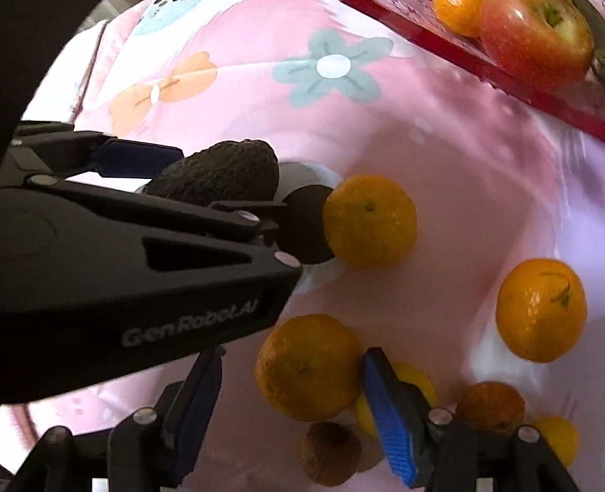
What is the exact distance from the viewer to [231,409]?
15.1cm

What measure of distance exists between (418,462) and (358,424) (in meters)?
0.08

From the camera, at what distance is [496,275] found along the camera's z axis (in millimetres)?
133

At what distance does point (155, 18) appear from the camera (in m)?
0.24

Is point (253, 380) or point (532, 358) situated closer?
point (532, 358)

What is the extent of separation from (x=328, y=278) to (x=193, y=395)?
86 millimetres

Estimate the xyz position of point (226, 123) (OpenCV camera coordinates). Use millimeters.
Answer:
(-47, -77, 187)

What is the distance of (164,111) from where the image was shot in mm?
205

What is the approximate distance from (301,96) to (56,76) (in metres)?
0.71

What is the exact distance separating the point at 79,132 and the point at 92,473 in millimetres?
126

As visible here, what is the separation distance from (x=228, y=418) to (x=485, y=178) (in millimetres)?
185

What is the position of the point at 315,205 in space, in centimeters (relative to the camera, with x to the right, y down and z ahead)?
(0.7, -2.0, 16.2)

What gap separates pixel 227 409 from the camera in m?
0.15

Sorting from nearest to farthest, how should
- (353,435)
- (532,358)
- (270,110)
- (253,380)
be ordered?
(532,358) < (353,435) < (253,380) < (270,110)

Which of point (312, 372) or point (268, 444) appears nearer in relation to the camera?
point (312, 372)

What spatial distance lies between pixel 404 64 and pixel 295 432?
0.710ft

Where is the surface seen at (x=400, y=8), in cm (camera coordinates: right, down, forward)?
(5.8, -14.0, 14.2)

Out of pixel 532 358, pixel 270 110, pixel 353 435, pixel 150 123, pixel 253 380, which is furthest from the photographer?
pixel 150 123

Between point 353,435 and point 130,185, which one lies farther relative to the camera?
point 130,185

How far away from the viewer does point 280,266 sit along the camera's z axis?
7.8 centimetres

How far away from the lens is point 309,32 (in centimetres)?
18.8

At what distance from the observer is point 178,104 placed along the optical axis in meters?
0.20

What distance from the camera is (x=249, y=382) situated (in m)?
0.15
